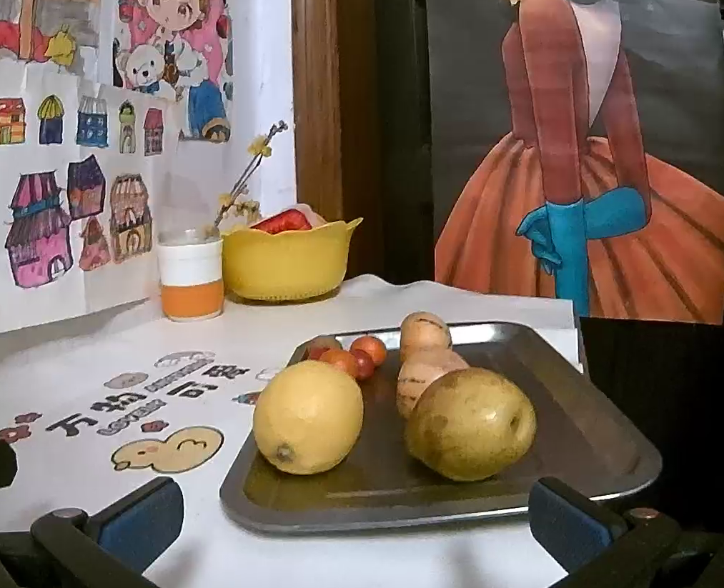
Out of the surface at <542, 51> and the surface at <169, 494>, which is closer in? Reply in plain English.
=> Of the surface at <169, 494> and the surface at <542, 51>, the one nearer the lens is the surface at <169, 494>.
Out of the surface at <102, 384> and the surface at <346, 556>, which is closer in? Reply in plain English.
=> Of the surface at <346, 556> and the surface at <102, 384>, the one nearer the lens is the surface at <346, 556>.
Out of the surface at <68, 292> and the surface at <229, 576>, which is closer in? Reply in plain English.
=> Of the surface at <229, 576> and the surface at <68, 292>, the one nearer the lens is the surface at <229, 576>.
